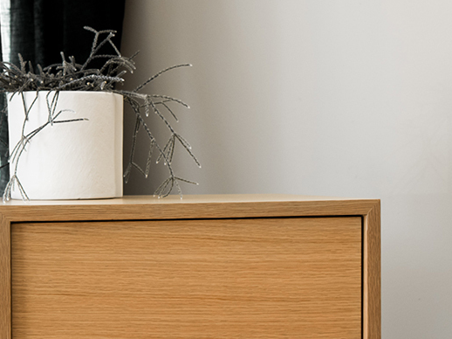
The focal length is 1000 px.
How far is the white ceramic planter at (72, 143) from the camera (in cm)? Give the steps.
Opposite edges: (9, 145), (123, 145)
True span ~ 14.7 cm
Span in pixels = 123 - 9 = 114 px
Distance = focal length * true span / span in pixels = 1000 * 14.7 / 114 = 128.9 cm
